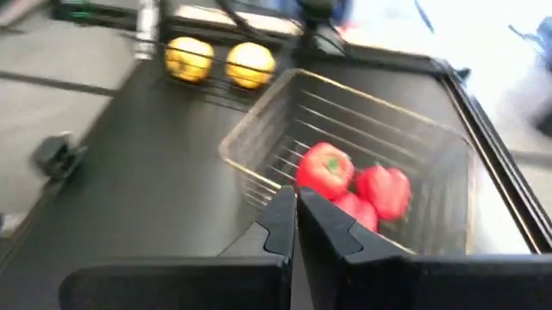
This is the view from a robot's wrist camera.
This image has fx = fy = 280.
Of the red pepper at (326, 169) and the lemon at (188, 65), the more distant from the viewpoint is the lemon.
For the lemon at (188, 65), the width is 0.091 m.
